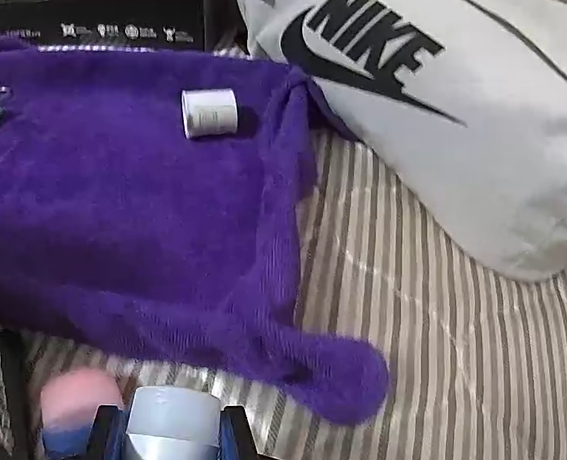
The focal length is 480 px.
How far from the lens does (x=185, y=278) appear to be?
0.224 m

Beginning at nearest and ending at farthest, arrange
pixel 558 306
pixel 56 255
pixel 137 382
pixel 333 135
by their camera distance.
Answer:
pixel 137 382 → pixel 56 255 → pixel 558 306 → pixel 333 135

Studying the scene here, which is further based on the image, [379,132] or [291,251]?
[379,132]

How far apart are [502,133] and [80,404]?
0.732ft

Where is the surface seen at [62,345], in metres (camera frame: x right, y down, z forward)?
(-0.100, 0.052, 0.195)

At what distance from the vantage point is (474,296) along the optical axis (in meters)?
0.246

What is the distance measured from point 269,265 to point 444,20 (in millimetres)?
160

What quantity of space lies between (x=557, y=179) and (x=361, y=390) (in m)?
0.134

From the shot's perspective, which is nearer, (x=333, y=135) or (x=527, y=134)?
(x=527, y=134)

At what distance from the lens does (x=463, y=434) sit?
19.2 cm

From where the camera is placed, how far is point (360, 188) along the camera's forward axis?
0.292 m

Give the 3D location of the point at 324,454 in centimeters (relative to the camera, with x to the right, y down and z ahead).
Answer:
(2.0, 9.0, 17.9)

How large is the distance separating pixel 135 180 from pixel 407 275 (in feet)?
0.529

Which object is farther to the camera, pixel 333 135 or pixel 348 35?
pixel 333 135

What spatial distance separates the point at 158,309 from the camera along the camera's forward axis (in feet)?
0.561

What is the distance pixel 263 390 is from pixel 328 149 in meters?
0.176

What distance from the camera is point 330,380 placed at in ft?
0.574

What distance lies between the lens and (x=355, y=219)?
10.73 inches

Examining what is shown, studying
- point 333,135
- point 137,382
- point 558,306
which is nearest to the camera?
point 137,382

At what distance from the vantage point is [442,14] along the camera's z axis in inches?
8.87

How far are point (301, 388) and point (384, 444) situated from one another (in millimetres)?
46

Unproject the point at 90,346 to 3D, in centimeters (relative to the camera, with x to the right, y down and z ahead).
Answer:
(-8.5, 5.1, 19.4)

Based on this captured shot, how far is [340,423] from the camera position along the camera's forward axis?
18.4cm
